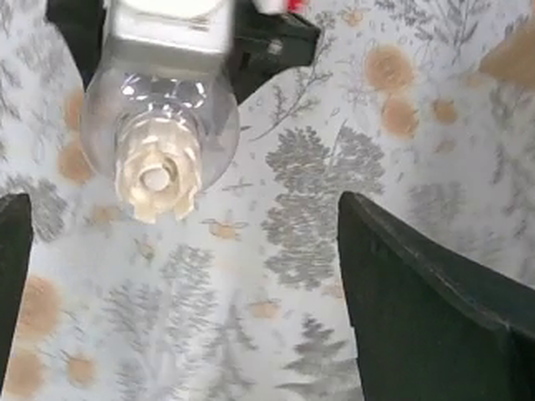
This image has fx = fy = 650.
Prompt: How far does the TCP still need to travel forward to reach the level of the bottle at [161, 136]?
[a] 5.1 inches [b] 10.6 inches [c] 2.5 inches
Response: c

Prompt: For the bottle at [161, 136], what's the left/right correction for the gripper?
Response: 0.3 inches left

